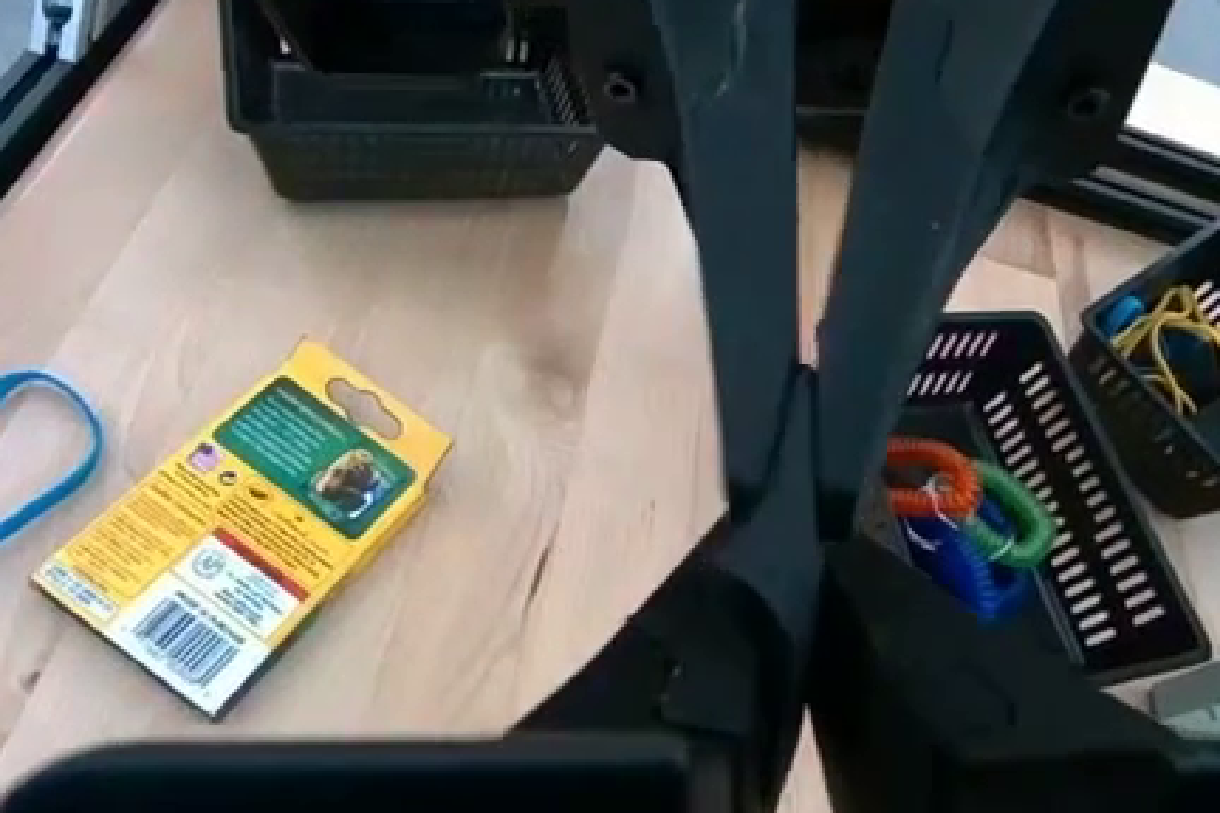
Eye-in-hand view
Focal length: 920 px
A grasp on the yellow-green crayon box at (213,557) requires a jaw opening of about 0.071 m.
